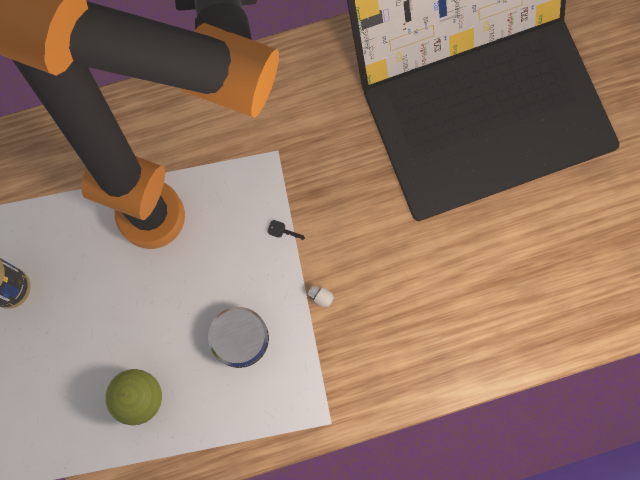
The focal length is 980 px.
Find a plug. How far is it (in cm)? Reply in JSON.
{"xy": [321, 296], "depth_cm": 140.5}
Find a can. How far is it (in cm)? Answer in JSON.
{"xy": [238, 337], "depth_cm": 138.5}
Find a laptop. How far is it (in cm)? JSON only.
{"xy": [475, 95], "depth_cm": 147.8}
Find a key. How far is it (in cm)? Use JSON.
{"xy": [281, 230], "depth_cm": 144.9}
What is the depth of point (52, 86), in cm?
92.4
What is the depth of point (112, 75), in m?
2.18
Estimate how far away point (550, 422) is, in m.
1.99
